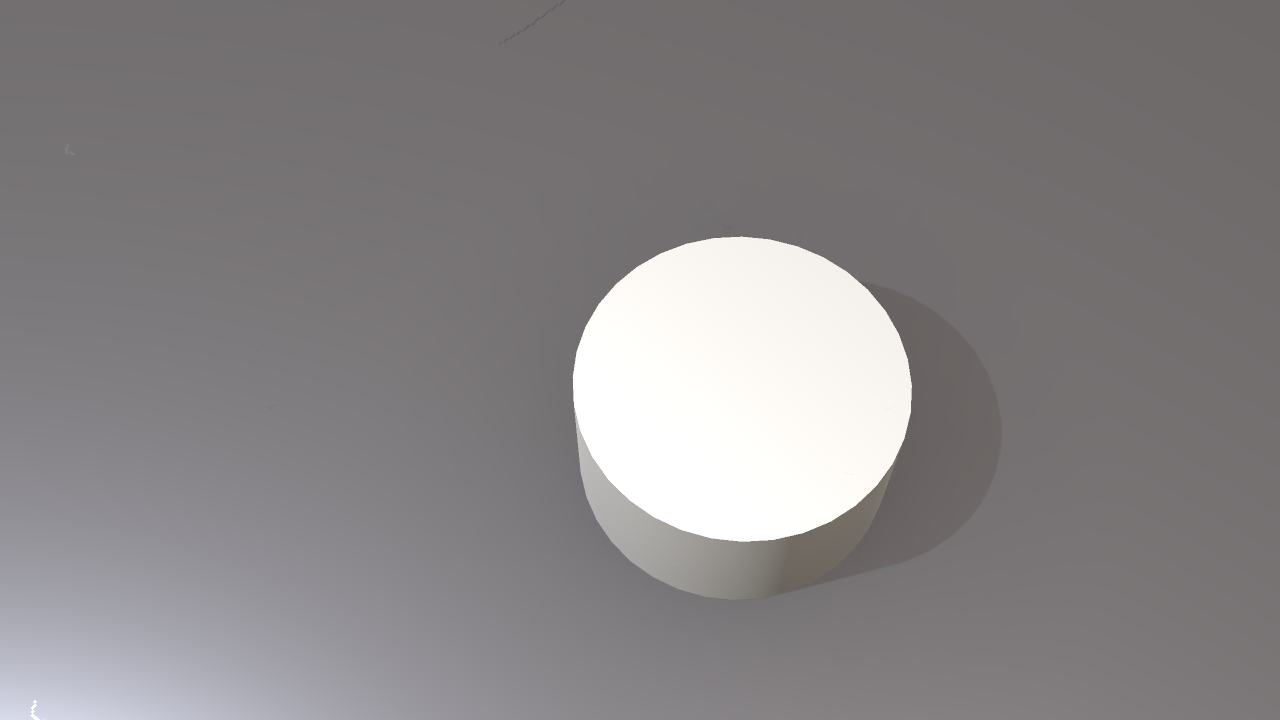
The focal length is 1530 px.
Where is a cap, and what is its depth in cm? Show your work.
Position in the image: (739, 415)
Edges: (742, 237), (742, 598)
Size in the image = 598 - 237 = 361 px
Actual size ~ 5.8 cm
Depth = focal length * actual size / size in the image = 1530 * 5.8 / 361 = 24.6 cm
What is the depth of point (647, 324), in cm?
24.2
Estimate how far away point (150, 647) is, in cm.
24.7
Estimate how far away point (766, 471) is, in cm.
23.0
